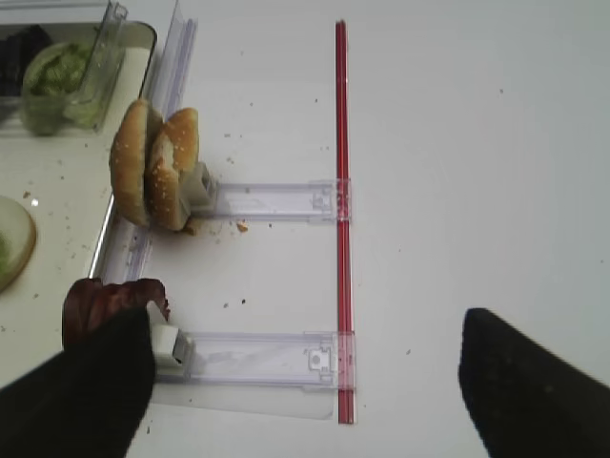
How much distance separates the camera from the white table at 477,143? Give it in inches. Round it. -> Estimated at 17 in.
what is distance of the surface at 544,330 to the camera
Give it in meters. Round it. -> 0.33 m, roughly.
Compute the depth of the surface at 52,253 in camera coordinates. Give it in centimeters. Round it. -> 37 cm from the camera.
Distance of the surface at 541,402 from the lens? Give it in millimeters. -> About 82 mm.
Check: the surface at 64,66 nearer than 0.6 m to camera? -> yes
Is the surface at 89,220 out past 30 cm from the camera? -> yes
